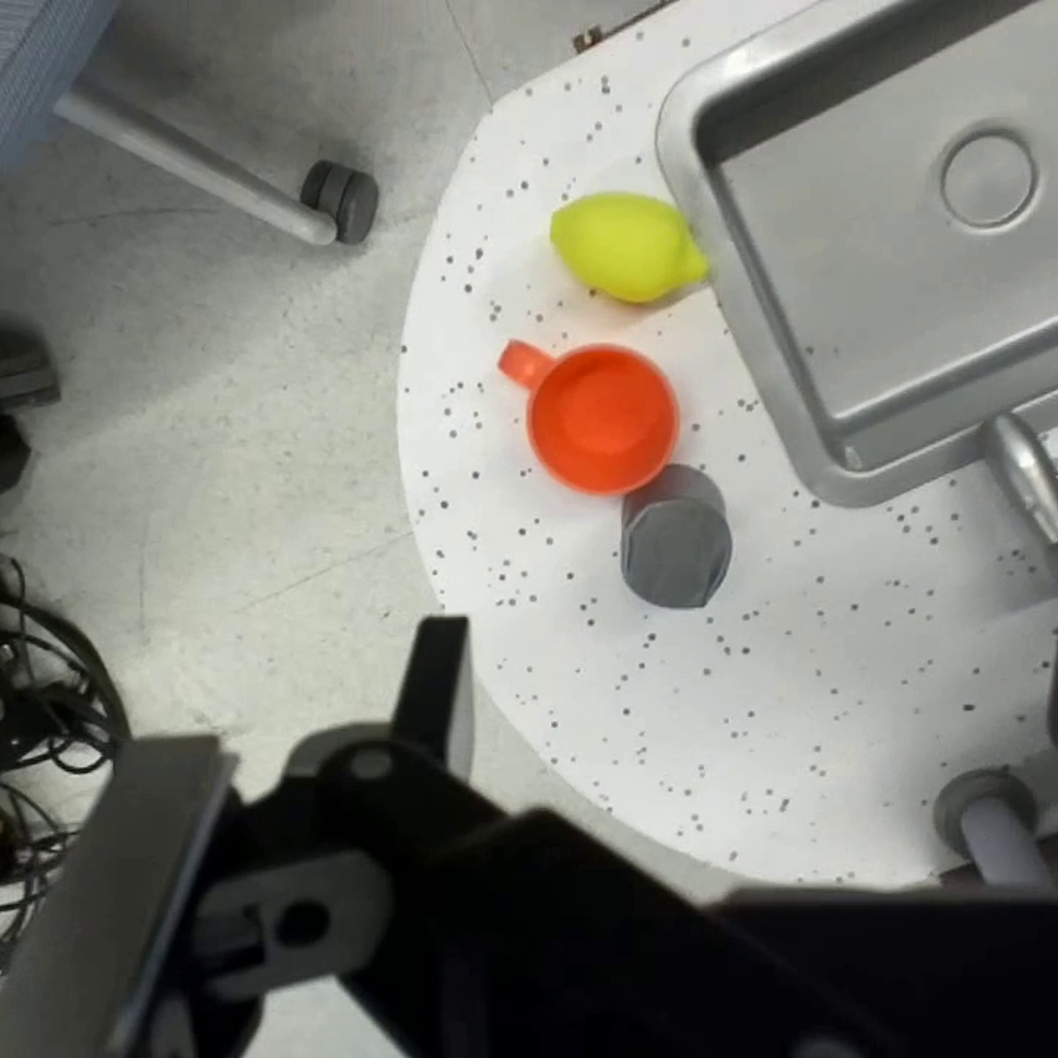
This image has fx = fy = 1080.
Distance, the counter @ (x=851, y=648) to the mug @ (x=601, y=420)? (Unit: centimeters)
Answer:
14.6cm
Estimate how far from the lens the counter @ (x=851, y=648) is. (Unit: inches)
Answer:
18.2in
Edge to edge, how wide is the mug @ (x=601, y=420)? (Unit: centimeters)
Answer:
5.9cm
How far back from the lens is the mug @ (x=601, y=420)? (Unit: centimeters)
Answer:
43.1cm
